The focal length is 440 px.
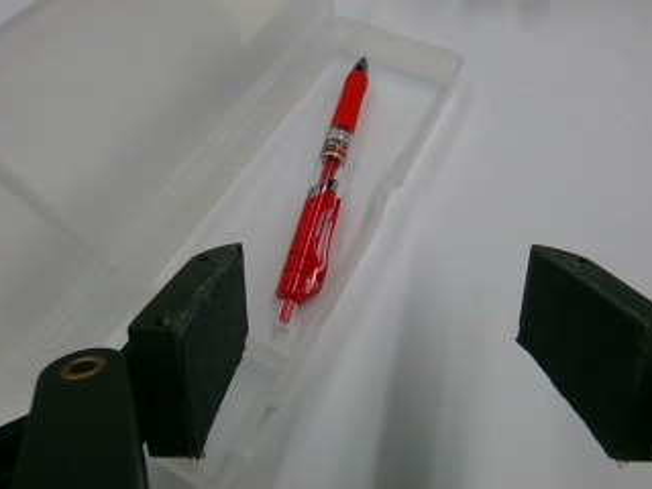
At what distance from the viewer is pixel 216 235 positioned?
19.0 cm

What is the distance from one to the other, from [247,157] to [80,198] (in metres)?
0.077

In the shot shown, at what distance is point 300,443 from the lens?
14.8 centimetres

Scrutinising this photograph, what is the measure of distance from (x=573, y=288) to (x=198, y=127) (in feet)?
0.539

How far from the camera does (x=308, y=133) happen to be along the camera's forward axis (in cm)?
21.8

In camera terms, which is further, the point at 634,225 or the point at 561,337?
the point at 634,225

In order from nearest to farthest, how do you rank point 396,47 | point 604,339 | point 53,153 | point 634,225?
point 604,339 → point 53,153 → point 634,225 → point 396,47

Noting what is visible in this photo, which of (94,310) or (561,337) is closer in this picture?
(561,337)

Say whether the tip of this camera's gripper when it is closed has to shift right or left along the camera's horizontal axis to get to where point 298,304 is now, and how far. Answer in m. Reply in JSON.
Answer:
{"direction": "left", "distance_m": 0.025}

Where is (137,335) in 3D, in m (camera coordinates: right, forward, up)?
(-0.029, 0.070, -0.014)

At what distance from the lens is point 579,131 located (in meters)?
0.216

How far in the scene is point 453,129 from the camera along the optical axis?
218 millimetres

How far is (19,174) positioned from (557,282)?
150 mm

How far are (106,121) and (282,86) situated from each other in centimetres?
10.1

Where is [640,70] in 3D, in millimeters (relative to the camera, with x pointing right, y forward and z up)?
(177, 238, 98)

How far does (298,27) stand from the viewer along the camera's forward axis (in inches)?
8.99

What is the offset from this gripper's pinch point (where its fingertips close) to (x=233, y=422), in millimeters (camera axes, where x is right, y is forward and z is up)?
(-46, 39, -53)

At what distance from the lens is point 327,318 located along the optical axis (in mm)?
169

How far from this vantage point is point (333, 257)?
0.184 metres

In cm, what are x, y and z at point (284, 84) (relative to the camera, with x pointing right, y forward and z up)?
(-2.2, 23.4, 8.4)

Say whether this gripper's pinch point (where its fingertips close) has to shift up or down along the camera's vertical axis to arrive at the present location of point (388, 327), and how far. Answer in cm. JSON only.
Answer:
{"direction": "down", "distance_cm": 2.4}

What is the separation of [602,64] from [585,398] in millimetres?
234

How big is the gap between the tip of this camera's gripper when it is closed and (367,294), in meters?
0.063

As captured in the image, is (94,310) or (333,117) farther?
(333,117)

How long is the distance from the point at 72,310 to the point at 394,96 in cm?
17.7

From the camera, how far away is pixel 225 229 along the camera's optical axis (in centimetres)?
19.1

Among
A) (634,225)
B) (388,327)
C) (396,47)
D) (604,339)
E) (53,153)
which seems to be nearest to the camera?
(604,339)
